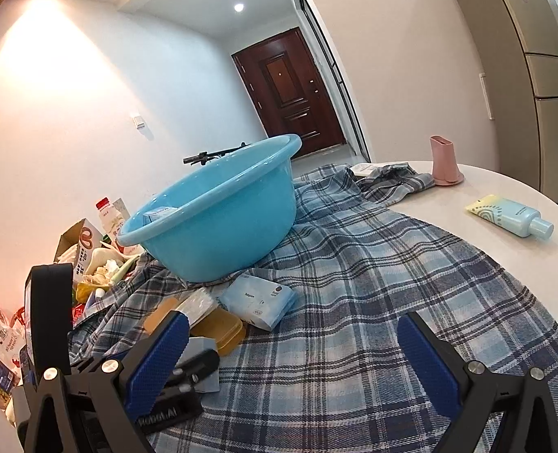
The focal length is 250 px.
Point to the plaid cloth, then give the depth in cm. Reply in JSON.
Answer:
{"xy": [355, 292], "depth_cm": 21.0}

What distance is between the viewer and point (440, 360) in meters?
0.063

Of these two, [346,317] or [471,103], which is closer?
[346,317]

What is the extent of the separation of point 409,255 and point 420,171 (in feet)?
0.716

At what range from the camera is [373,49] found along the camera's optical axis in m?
1.114

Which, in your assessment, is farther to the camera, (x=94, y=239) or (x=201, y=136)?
(x=201, y=136)

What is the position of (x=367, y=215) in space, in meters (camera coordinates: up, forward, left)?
(0.015, 0.308, -0.114)

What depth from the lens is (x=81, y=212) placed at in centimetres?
84.6

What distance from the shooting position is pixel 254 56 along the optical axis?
3342 mm

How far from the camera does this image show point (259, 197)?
0.273 meters

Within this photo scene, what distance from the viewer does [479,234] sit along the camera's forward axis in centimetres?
19.1

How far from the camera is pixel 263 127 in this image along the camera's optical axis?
388.5cm

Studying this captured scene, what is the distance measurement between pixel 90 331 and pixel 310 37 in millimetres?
3604

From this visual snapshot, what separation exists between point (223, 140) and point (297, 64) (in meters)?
2.076

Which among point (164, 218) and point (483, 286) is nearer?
point (483, 286)

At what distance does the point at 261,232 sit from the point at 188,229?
3.38 inches

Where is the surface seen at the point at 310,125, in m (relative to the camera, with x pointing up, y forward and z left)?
(1.622, 3.782, -0.490)

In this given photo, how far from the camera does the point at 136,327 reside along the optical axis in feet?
0.955
